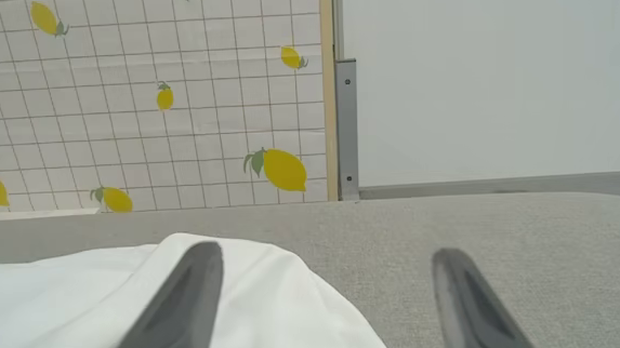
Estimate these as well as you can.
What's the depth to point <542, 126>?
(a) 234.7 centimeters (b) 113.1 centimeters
b
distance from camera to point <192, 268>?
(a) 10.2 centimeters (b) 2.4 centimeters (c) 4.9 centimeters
a
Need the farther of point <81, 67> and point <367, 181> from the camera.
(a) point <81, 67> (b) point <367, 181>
b
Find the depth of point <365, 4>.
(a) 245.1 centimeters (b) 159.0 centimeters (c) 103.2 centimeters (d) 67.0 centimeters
c
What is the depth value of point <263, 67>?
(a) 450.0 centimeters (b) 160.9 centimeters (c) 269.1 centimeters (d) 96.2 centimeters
d
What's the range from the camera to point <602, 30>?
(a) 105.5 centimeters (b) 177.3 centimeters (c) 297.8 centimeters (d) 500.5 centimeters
a
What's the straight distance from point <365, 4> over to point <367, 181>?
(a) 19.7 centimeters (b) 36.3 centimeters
b
